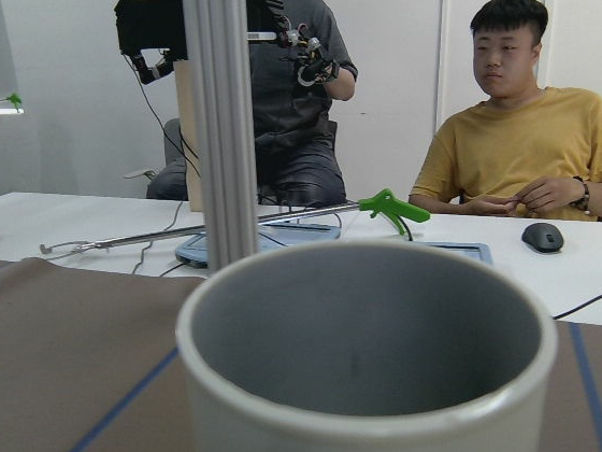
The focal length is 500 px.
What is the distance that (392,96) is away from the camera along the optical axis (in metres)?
2.383

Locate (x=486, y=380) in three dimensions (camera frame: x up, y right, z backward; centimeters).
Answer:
(-4.6, 5.5, -14.7)

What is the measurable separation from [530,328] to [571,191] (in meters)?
1.256

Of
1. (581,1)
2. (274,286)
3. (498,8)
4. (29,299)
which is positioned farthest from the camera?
(581,1)

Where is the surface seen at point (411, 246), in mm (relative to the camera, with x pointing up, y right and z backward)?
(-7, 36, -160)

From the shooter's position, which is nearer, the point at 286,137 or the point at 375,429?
the point at 375,429

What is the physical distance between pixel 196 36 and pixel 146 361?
35.4 cm

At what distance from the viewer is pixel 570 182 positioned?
1.237 m

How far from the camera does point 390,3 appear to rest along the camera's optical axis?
2259mm

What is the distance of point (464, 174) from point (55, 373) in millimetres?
1274

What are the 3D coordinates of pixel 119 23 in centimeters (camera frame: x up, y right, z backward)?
(51.6, -46.0, -127.4)

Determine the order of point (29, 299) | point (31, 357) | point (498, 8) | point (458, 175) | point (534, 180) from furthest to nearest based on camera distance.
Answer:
point (458, 175)
point (498, 8)
point (534, 180)
point (29, 299)
point (31, 357)

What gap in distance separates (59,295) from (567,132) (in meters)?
1.301

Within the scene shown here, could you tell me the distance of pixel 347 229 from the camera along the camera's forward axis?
1144 millimetres

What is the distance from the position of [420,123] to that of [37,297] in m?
2.038

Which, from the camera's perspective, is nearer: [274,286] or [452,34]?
[274,286]

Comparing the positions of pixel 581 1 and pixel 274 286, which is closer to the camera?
pixel 274 286

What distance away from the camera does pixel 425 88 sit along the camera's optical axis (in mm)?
2331

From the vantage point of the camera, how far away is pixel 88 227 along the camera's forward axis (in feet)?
4.222

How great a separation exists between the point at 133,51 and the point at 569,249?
1.134 metres

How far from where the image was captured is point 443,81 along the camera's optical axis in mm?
2292

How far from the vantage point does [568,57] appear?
211.9cm

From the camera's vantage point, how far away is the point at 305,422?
0.305 feet
